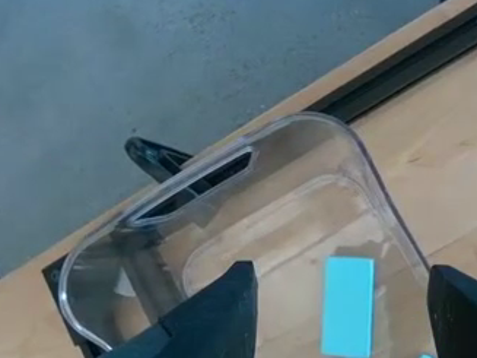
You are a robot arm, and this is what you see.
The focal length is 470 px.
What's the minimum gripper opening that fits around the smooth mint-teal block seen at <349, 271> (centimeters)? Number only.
3.1
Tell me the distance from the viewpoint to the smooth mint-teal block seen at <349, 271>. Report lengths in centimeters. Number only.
30.4
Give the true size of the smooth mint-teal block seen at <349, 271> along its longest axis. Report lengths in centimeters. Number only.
6.3
